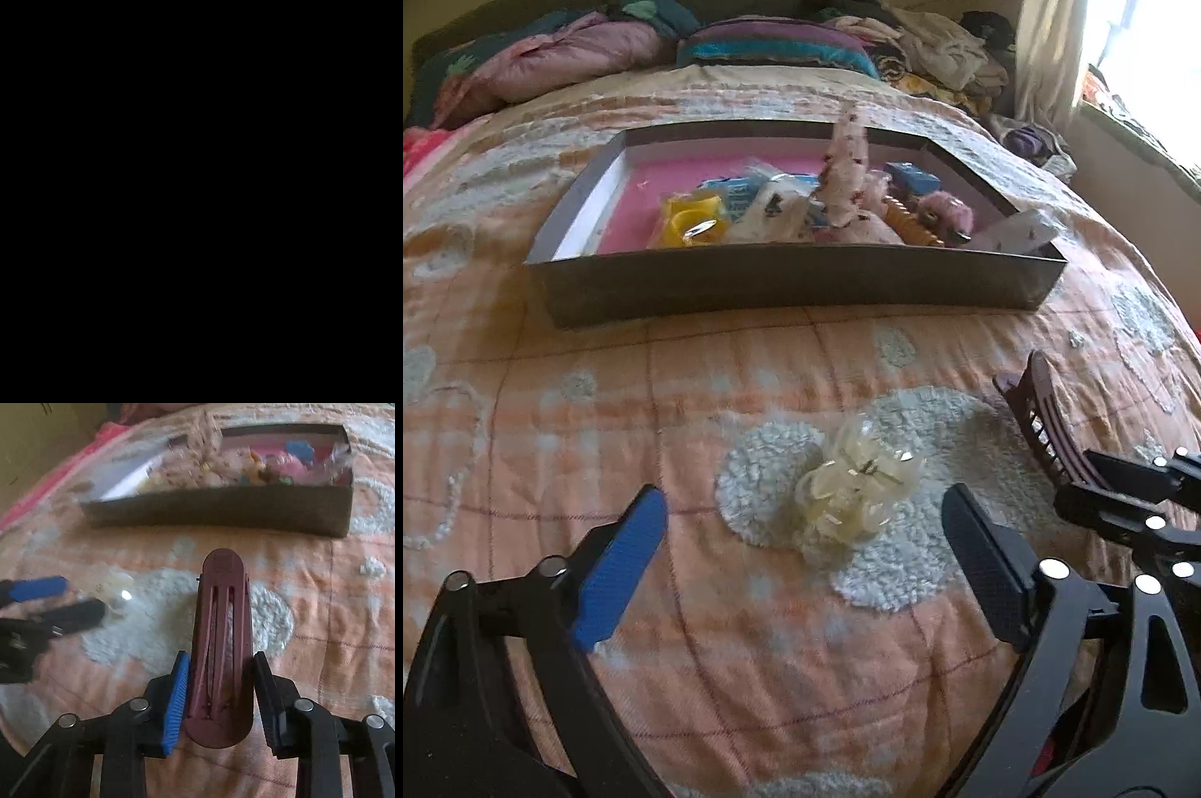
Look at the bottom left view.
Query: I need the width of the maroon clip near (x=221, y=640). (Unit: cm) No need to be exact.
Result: About 3 centimetres
